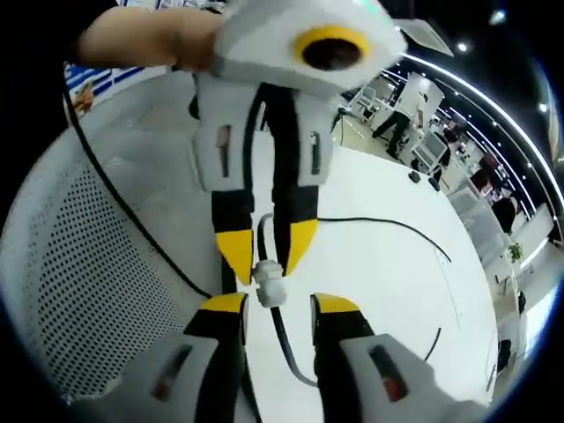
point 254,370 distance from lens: 17.2 cm
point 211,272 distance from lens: 24.5 cm
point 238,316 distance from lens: 7.7 cm
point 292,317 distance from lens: 23.4 cm
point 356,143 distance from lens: 297.8 cm
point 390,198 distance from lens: 51.3 cm
